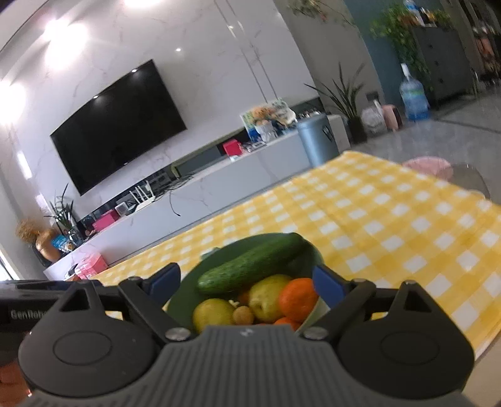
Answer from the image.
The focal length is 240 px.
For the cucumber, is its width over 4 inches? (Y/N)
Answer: N
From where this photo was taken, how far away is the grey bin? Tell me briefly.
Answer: Depth: 61.3 inches.
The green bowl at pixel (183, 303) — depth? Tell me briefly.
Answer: 11.5 inches, roughly.
